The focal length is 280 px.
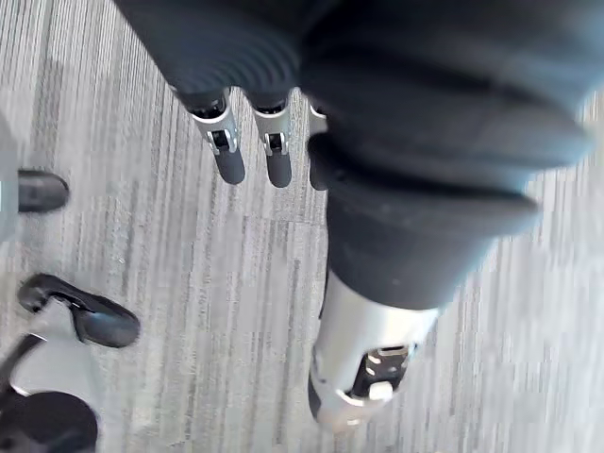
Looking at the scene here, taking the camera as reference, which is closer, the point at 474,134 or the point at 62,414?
the point at 474,134

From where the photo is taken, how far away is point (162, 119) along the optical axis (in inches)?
21.25

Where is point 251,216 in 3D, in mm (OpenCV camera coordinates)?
(-130, -40, 627)

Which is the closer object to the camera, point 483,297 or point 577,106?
point 577,106

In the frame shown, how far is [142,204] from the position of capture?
0.527 metres

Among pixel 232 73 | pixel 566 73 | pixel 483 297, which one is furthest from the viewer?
pixel 483 297

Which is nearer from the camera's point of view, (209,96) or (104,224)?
(209,96)

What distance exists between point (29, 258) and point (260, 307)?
1.327 ft

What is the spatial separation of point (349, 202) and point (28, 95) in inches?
25.25

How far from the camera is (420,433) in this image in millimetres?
941

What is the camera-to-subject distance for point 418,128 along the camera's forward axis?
4.2 centimetres

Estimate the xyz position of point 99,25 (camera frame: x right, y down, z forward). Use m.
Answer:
(-0.367, -0.362, 0.493)

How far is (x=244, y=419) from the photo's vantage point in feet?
2.090

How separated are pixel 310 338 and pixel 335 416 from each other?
66.9 centimetres

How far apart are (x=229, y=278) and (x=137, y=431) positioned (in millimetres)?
324

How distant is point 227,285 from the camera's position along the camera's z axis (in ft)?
1.993

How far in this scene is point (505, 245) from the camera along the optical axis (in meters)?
1.193

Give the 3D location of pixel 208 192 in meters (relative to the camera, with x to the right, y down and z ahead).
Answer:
(-0.209, -0.085, 0.582)

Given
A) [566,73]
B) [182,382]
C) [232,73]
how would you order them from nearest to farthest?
1. [566,73]
2. [232,73]
3. [182,382]

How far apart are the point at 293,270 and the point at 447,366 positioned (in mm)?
719

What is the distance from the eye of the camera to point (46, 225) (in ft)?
1.518

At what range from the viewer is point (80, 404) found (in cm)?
28.6

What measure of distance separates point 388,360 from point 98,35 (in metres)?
0.685
